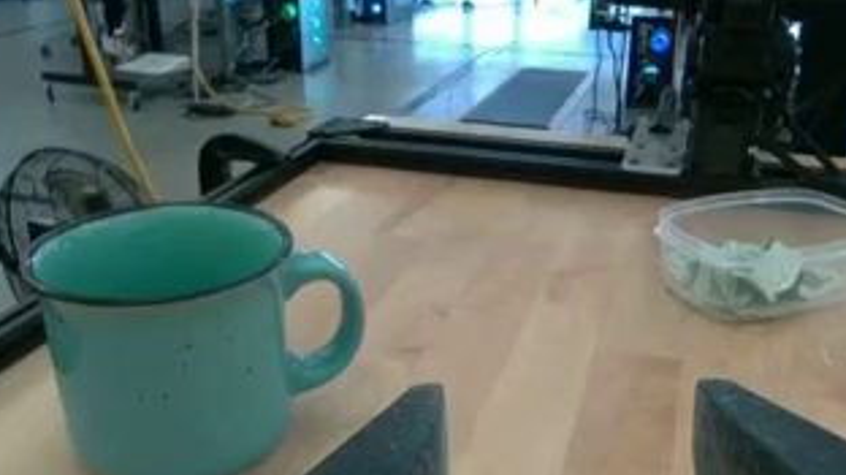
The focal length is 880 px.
[request] Is the mug at x=166, y=264 neither left of the centre nor in the exact middle of the photo? Format: JSON
[reply] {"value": "no"}
[request] If this image were projected onto a thin screen and watched from behind the screen, would the handle at x=310, y=370 appear to the right or left of the mug at x=166, y=264? Format: JSON
[reply] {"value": "left"}
[request] If the image were displayed upside down on a monitor, which of the handle at x=310, y=370 or the mug at x=166, y=264 would a viewer see further up the screen? Format: JSON
[reply] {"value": "the handle"}
